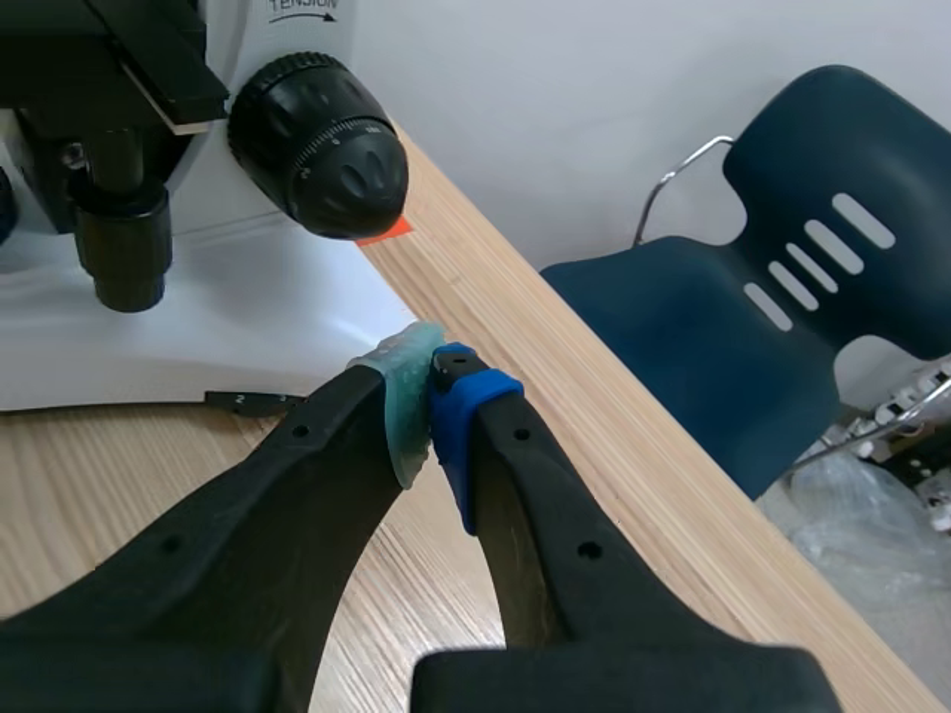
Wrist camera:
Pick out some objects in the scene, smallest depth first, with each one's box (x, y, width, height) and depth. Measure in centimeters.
dark blue plastic chair: [542, 67, 409, 431], 85.9 cm
clear plastic bag: [789, 455, 162, 156], 135.2 cm

